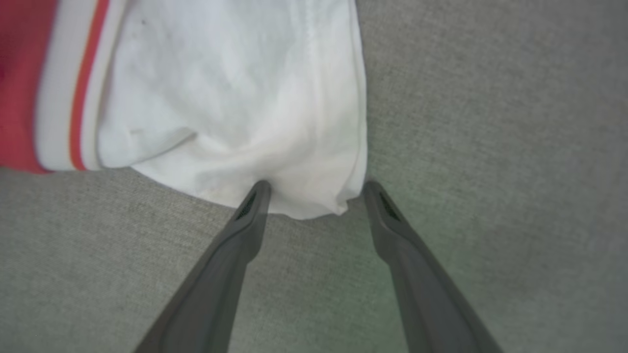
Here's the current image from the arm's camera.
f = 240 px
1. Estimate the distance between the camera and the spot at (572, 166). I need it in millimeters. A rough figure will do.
102 mm
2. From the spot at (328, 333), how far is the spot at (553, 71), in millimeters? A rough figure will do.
153 mm
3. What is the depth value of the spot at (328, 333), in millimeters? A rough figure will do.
108 mm
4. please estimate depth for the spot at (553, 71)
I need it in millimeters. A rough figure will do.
98 mm
